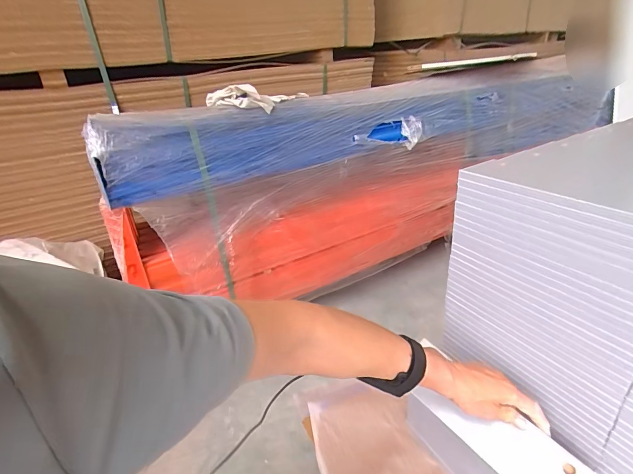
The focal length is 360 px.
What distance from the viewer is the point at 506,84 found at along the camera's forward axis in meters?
1.242

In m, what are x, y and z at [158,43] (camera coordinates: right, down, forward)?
(-0.461, -0.566, 1.040)

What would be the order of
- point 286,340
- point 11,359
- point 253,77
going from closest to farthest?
1. point 11,359
2. point 286,340
3. point 253,77

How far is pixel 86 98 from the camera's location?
991 millimetres

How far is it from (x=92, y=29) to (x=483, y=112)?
1206 millimetres

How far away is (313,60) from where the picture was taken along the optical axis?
142.5cm

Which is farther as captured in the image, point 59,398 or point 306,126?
point 306,126

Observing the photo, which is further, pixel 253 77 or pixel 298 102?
pixel 253 77

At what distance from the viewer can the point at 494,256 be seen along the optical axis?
530 mm

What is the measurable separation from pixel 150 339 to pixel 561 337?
1.664 feet

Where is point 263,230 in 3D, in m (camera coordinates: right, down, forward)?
(-0.145, -0.018, 0.971)

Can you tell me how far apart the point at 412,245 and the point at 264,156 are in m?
0.687

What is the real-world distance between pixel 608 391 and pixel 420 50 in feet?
5.150

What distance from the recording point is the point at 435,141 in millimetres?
1179

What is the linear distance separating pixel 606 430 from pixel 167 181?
0.873 m

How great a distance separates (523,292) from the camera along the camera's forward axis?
50.7cm

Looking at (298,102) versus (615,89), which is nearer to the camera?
(298,102)

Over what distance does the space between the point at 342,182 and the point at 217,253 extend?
0.418 metres

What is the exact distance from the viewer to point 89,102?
3.292 feet

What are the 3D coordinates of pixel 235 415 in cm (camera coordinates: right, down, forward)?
(-21.8, 47.8, 95.6)

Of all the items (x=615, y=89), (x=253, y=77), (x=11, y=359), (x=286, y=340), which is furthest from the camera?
(x=615, y=89)

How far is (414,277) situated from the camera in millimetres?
1468

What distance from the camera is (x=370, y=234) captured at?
119.6 centimetres
